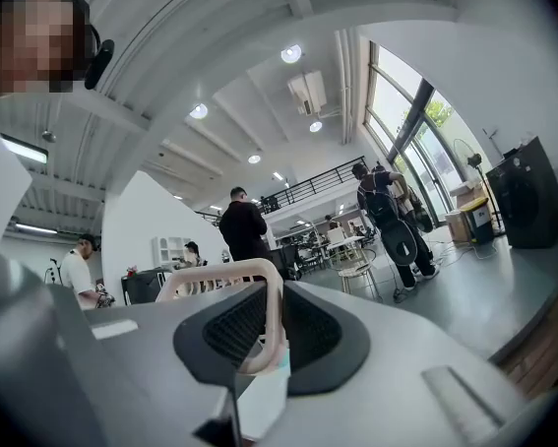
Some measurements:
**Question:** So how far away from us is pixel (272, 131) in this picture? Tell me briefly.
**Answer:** Along the camera's viewing axis, pixel (272, 131) is 5.91m out.

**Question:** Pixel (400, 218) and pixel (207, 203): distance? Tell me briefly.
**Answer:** The estimated distance from pixel (207, 203) to pixel (400, 218) is 8.83m.

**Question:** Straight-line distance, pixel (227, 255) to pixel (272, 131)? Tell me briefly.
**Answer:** distance from pixel (227, 255) to pixel (272, 131) is roughly 5.57m

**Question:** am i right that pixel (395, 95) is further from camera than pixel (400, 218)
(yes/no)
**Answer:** yes

